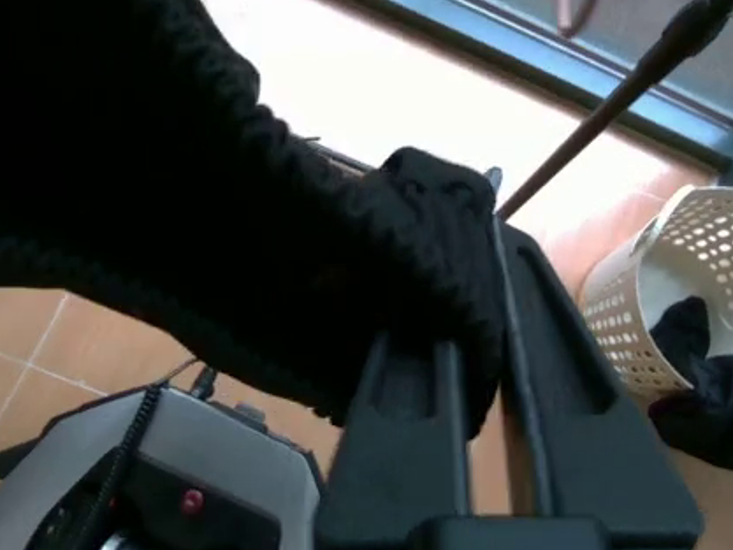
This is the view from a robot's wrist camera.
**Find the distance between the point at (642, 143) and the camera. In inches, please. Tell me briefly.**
Roughly 49.9 inches.

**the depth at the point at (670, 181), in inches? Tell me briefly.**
49.5 inches from the camera.

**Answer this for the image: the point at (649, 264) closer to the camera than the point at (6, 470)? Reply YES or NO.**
NO

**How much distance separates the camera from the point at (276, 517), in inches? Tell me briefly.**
About 33.3 inches from the camera.

